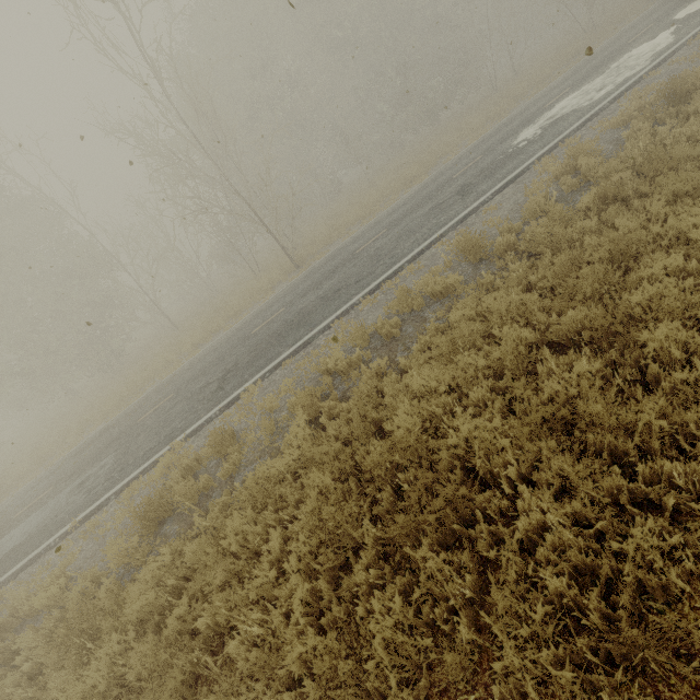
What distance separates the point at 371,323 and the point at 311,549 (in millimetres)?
4662

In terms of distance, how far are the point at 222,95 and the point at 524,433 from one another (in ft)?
102

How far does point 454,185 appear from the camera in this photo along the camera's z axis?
42.4 ft

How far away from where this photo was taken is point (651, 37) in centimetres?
1346

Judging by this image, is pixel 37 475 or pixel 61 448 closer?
pixel 37 475

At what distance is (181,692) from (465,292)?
728cm

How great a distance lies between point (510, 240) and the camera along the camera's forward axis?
729 cm

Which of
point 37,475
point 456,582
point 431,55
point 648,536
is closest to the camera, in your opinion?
point 648,536

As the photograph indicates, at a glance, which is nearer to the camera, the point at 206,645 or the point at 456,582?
the point at 456,582

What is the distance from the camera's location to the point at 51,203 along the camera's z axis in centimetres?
2088

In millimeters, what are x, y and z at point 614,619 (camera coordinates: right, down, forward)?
(1987, 2028, 2633)

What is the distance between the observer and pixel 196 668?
4156 mm

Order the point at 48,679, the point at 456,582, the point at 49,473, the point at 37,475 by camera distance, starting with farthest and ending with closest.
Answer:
the point at 37,475
the point at 49,473
the point at 48,679
the point at 456,582

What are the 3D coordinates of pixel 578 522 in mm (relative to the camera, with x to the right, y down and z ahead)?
(2138, 1615, 3281)

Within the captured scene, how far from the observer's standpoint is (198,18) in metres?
23.0

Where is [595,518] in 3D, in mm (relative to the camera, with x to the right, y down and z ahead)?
(2180, 1500, 3107)

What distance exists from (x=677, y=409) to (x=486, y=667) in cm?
282

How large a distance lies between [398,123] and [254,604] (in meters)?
34.9

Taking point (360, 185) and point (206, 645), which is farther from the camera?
point (360, 185)

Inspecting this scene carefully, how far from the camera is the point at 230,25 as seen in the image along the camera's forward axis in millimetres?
23531

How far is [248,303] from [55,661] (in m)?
14.9

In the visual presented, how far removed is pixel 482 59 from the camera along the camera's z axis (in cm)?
2673
